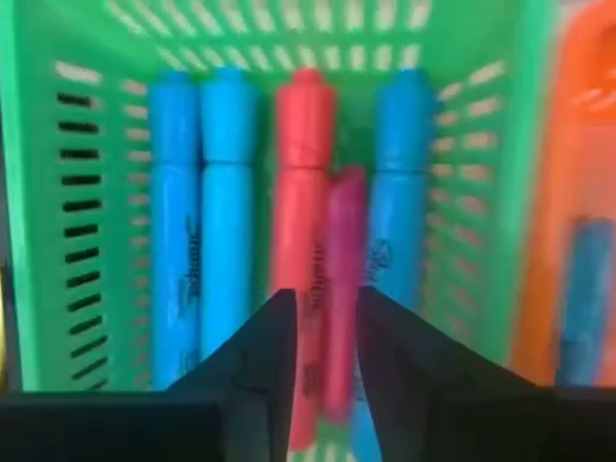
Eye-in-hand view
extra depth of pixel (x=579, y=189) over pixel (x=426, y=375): 63 millimetres
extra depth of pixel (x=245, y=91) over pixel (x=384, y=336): 45 millimetres
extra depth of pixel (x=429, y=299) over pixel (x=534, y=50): 52 millimetres
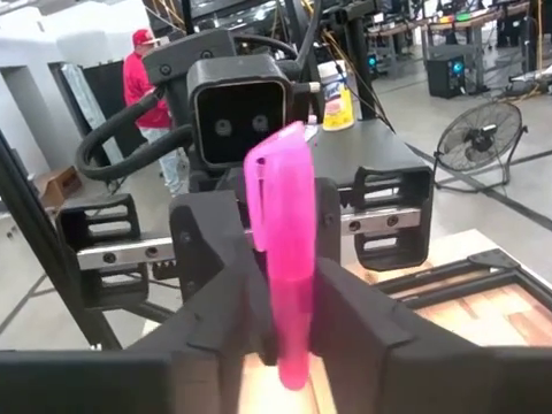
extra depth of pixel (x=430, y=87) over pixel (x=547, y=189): 2654 millimetres
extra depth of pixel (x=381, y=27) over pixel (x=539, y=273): 4771 millimetres
